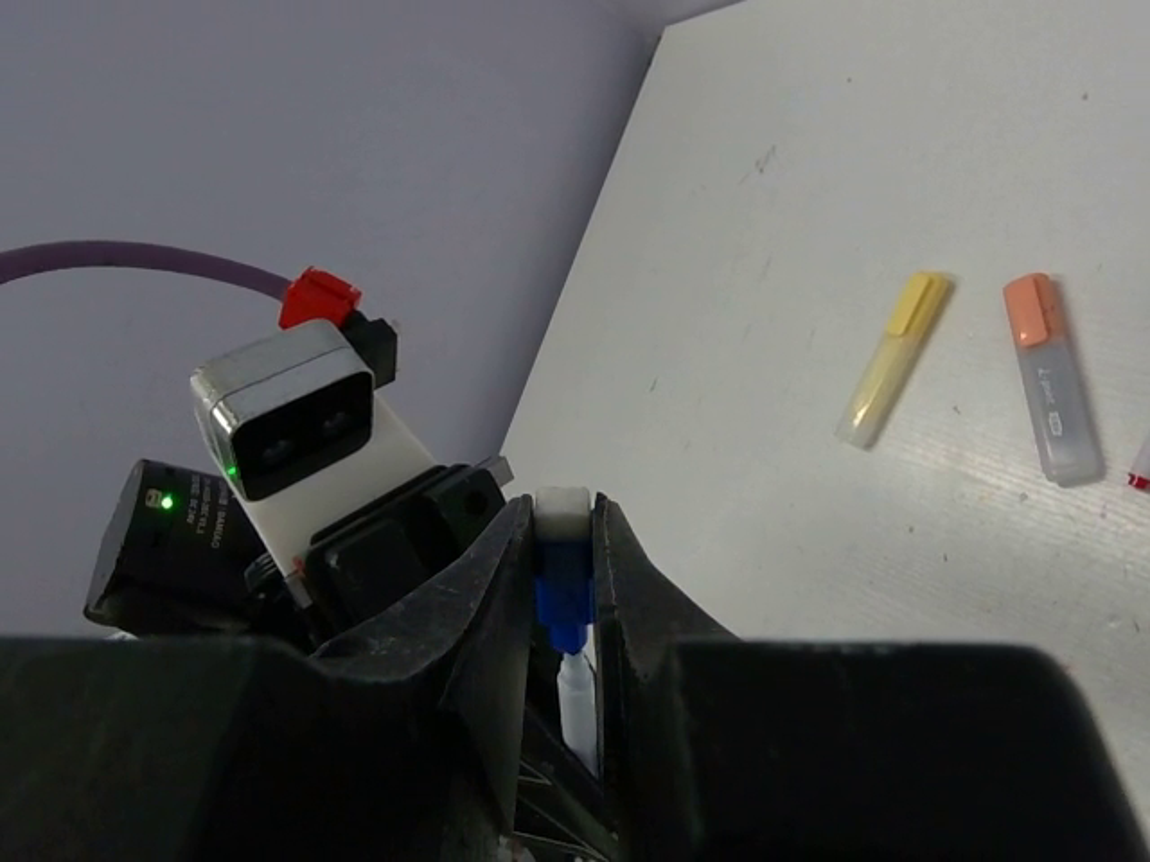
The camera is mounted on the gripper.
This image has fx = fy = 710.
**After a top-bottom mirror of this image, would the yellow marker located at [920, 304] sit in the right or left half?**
right

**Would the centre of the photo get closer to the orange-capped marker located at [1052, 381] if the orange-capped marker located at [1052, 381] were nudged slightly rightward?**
no

